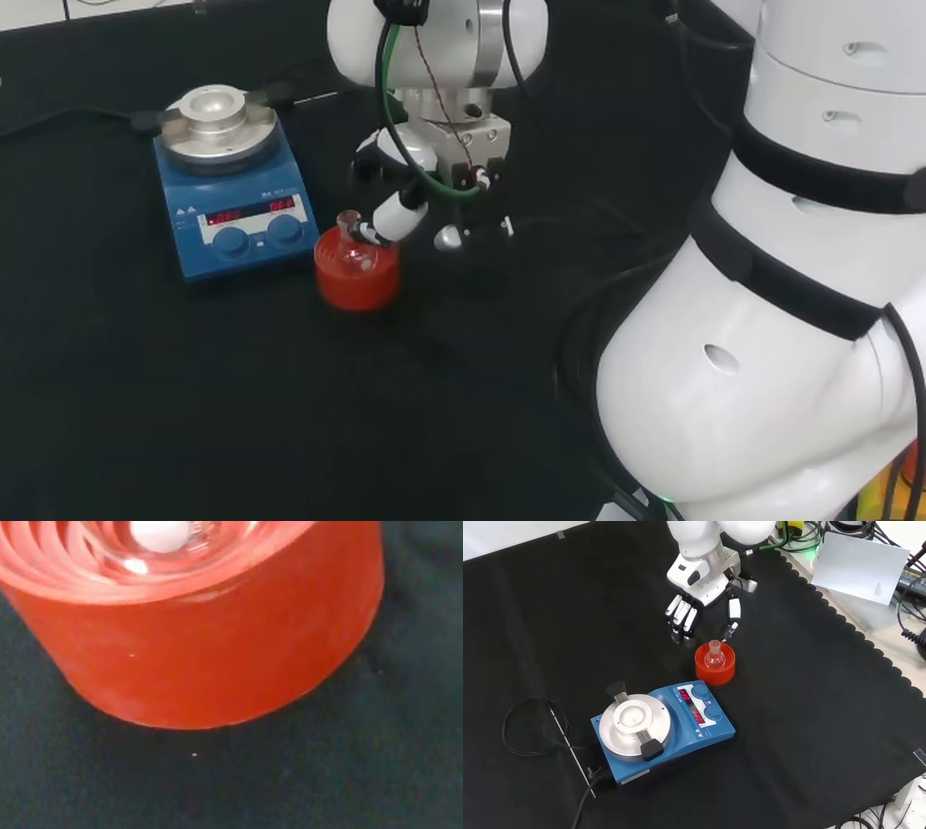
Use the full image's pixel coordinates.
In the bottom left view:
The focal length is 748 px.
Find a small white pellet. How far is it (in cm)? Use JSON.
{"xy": [161, 528], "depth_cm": 16.2}
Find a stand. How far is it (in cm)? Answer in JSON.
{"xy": [220, 631], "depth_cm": 15.1}
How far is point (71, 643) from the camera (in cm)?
16.2
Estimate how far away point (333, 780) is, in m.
0.163
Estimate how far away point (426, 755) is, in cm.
16.1
